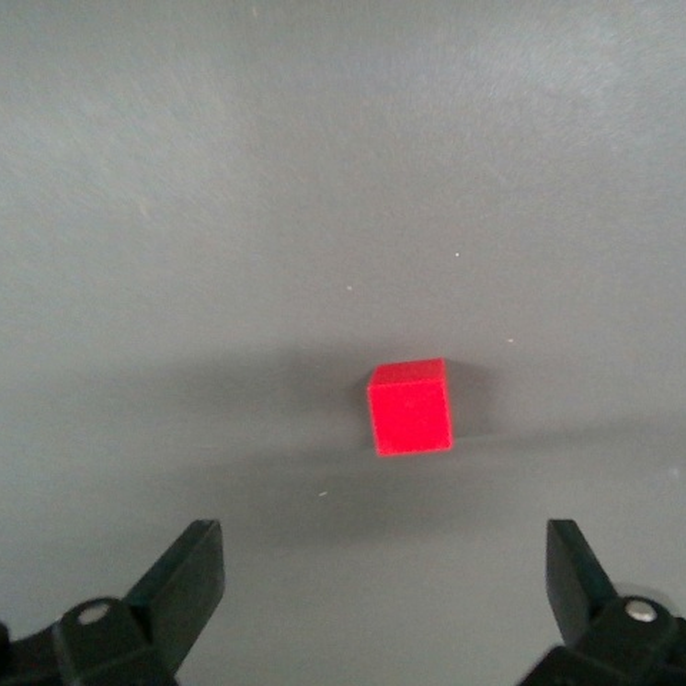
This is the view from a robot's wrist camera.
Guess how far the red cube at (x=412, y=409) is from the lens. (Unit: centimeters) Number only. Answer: 24.5
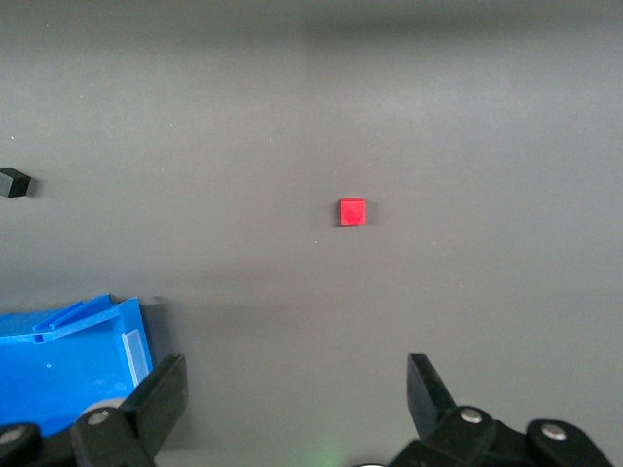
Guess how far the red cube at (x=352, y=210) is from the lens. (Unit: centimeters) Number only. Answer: 57.7
